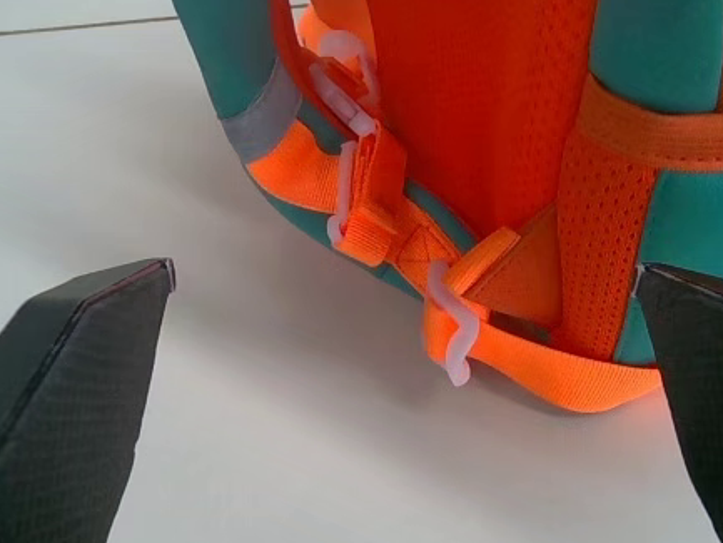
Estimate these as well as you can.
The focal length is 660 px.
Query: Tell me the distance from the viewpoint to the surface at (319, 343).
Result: approximately 8.2 inches
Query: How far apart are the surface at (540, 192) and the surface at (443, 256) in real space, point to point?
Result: approximately 1.4 inches
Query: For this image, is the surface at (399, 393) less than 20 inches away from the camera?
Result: yes
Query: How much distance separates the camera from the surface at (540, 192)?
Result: approximately 5.7 inches
